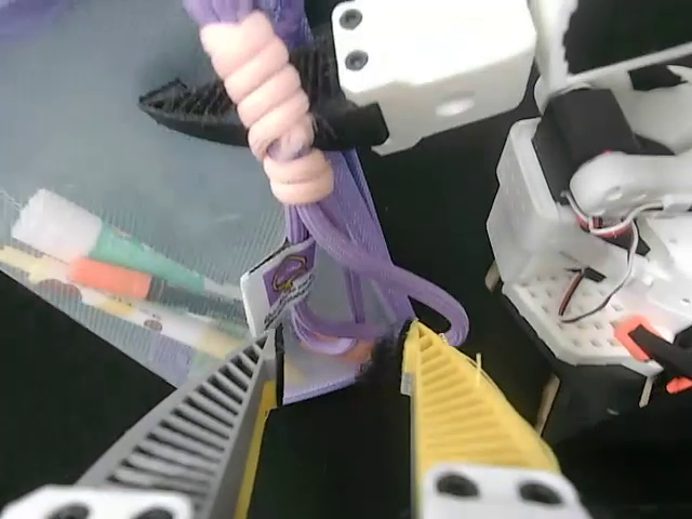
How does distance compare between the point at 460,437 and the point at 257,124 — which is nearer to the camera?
the point at 460,437

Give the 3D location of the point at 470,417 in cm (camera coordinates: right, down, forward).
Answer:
(2.7, 3.1, 9.4)

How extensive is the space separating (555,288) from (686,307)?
0.204 ft

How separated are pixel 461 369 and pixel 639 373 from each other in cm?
19.8

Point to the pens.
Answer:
(119, 260)

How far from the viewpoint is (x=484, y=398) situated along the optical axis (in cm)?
10.0

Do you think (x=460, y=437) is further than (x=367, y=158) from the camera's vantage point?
No

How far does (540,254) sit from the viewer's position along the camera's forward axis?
22.5 centimetres

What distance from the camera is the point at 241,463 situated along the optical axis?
0.093 meters

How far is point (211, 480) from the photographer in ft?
0.261

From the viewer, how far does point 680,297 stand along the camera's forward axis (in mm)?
216

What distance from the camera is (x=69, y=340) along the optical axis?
32.9cm

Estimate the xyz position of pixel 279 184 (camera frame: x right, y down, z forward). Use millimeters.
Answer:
(-16, -21, 148)

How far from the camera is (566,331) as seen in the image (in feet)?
0.851

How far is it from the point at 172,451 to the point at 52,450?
10.45 inches

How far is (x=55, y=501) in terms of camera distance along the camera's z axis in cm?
6.9

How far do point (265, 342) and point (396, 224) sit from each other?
0.708 feet

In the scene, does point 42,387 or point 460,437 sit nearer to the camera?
point 460,437
